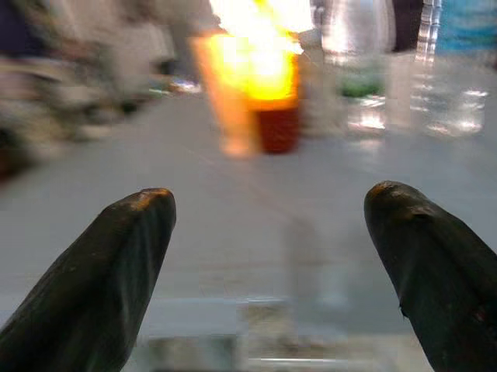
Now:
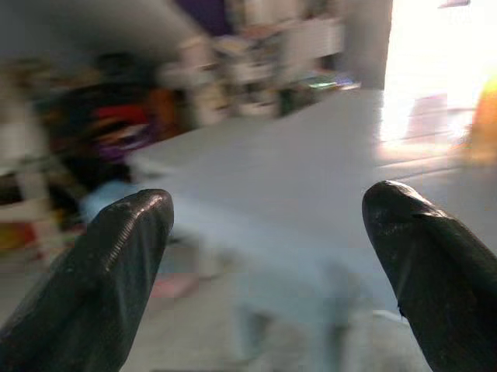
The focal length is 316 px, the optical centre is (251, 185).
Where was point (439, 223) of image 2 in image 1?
on the gripper
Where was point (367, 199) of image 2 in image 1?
on the gripper
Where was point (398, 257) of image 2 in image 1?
on the gripper
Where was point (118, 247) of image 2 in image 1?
on the gripper
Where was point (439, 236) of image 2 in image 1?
on the gripper
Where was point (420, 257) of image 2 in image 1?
on the gripper
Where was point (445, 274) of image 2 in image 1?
on the gripper
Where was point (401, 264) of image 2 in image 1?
on the gripper
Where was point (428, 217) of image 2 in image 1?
on the gripper
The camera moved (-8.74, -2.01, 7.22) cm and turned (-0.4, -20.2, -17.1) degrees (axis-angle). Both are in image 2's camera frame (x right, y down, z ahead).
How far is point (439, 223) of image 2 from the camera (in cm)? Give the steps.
Match in image 1: it moves with the camera, so can't triangulate
Depth by eye ≈ 7.0 cm
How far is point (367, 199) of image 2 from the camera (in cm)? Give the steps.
Match in image 1: it moves with the camera, so can't triangulate
Depth by eye ≈ 10.0 cm
